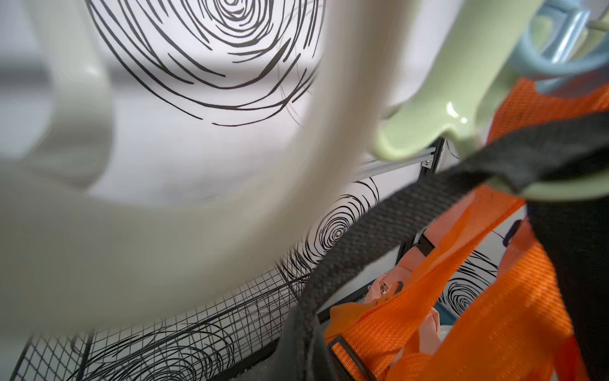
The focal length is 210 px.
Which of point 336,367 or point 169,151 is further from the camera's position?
point 169,151

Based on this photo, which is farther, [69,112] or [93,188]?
[93,188]

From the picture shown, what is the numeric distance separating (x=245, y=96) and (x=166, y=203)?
19.2cm

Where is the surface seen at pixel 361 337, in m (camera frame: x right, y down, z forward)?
(0.049, 0.111, 0.175)

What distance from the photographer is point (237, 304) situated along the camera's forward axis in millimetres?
485

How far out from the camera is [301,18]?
1.026ft

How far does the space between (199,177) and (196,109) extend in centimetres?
9.4

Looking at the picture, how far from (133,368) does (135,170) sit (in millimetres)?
379

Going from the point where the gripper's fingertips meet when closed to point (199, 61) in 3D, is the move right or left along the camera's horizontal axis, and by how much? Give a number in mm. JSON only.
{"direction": "left", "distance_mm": 132}

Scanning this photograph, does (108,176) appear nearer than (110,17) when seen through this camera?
No

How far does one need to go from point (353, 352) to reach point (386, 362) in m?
0.026

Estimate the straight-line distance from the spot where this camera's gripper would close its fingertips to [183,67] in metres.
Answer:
0.300

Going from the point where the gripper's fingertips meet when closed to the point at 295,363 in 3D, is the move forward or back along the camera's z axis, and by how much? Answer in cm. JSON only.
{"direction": "back", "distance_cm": 3.2}

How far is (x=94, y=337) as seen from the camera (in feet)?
1.141

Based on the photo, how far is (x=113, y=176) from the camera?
0.900 feet

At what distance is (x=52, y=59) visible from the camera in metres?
0.211

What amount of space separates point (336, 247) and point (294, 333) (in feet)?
0.102

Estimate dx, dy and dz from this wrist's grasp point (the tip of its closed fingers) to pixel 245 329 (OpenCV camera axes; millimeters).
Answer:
(-140, 264, 429)

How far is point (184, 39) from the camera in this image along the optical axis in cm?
25.5

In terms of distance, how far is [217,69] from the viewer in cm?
28.5

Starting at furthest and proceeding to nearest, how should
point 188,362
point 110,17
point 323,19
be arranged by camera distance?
1. point 188,362
2. point 323,19
3. point 110,17

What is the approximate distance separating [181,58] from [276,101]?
13.6 cm

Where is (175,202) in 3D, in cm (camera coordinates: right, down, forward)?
(-19.4, 1.4, 32.5)

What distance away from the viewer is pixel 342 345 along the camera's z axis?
0.592 feet

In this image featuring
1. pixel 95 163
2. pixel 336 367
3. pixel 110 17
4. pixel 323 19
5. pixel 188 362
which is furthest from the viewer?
pixel 188 362

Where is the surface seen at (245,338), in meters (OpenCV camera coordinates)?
(-0.143, 0.346, 0.537)

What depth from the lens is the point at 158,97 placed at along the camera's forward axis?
0.265m
